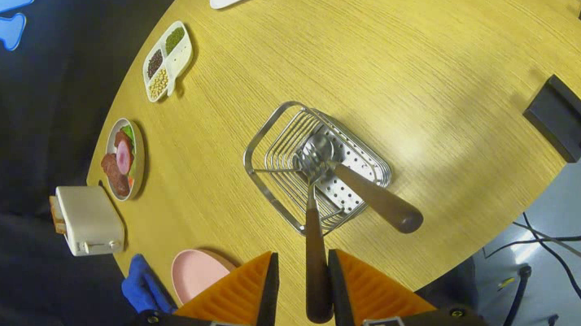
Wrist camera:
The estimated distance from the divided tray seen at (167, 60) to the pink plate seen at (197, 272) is 18.3 inches.
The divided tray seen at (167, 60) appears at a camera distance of 18.5 inches.
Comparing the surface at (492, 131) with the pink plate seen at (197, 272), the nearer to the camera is the surface at (492, 131).
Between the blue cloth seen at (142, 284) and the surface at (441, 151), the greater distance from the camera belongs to the blue cloth seen at (142, 284).
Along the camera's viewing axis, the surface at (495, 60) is 7.1 inches out.
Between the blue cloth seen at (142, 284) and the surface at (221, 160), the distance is 14.5 inches.
